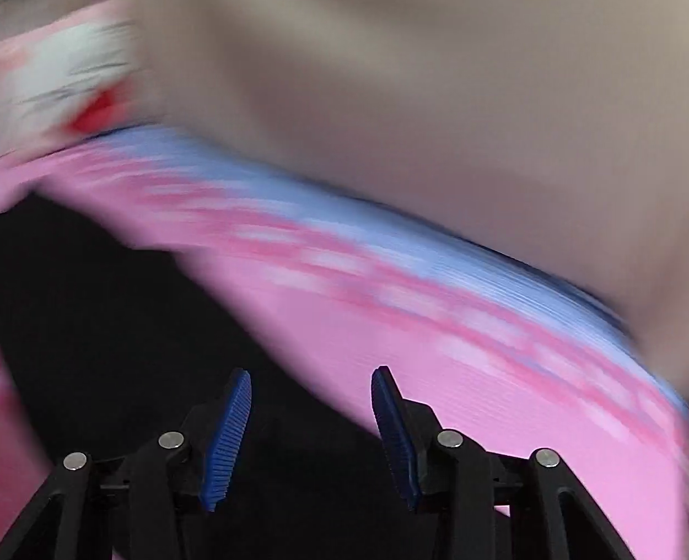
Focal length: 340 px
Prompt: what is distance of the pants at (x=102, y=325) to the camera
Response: 211mm

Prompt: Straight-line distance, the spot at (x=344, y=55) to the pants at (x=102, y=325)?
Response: 357mm

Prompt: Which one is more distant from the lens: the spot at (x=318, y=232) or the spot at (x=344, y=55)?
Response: the spot at (x=318, y=232)

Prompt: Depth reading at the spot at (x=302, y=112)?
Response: 395mm

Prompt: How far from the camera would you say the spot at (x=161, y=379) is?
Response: 203mm

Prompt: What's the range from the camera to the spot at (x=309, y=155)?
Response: 453mm

